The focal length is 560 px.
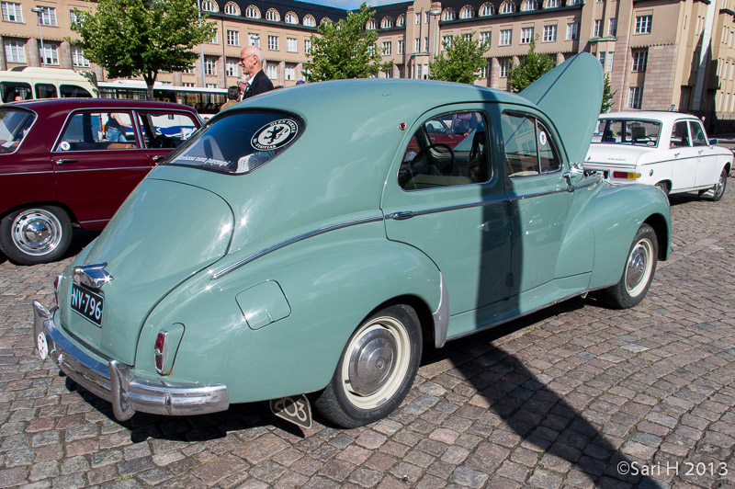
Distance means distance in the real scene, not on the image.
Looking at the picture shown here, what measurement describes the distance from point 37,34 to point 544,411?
60790 millimetres

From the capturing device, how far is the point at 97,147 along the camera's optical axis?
677 centimetres

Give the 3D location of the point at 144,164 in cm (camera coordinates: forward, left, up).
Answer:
(698, 277, 100)

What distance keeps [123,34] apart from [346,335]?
102ft

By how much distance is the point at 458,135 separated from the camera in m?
3.78

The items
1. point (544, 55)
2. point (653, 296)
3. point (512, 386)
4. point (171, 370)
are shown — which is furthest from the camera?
point (544, 55)

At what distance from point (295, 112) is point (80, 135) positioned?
15.2 feet

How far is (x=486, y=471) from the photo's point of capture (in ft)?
9.11

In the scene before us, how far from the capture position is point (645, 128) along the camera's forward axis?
393 inches

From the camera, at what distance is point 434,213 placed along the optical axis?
3.31 m

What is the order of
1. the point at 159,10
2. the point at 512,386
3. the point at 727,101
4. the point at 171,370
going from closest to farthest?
the point at 171,370, the point at 512,386, the point at 159,10, the point at 727,101

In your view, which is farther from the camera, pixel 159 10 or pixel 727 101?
pixel 727 101

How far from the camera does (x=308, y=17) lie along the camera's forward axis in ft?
231

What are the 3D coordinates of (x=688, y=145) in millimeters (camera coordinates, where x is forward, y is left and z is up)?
(10367, -5925, 1822)

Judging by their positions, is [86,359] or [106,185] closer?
[86,359]

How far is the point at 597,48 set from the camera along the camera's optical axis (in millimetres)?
55062

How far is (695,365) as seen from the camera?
3.99 metres

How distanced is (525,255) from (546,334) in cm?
97

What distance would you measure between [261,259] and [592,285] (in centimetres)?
294

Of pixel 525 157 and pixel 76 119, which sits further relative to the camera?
pixel 76 119

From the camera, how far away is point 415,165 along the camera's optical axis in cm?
335

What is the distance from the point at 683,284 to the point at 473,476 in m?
4.39

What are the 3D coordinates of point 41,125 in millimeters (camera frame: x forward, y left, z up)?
(6367, 3691, 1348)
